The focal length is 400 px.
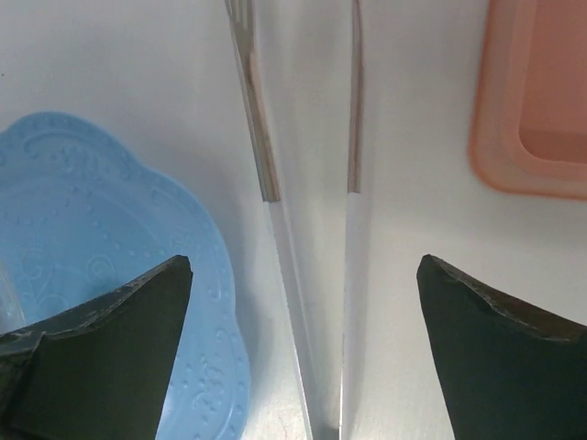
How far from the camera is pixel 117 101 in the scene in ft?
0.782

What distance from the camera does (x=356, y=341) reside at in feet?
0.687

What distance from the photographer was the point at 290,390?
21.8cm

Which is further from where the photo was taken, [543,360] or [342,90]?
[342,90]

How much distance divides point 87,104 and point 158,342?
7.28 inches

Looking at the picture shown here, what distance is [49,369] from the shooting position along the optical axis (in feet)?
0.225

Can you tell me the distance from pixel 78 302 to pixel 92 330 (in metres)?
0.185

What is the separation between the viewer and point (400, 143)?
0.203m

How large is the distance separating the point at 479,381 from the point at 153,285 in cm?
9.0

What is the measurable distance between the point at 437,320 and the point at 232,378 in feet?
0.409

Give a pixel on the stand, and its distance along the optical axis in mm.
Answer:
(101, 230), 238 mm

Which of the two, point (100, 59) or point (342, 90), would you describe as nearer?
point (342, 90)

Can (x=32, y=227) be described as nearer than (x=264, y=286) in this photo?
No

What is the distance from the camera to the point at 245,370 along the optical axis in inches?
7.99

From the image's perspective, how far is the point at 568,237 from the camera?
18.6cm

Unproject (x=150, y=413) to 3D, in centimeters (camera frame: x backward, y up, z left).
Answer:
(-11.2, -5.4, 4.0)

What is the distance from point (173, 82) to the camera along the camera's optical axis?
0.755 feet

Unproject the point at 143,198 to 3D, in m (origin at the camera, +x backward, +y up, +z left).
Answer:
(-0.224, 0.012, 0.084)
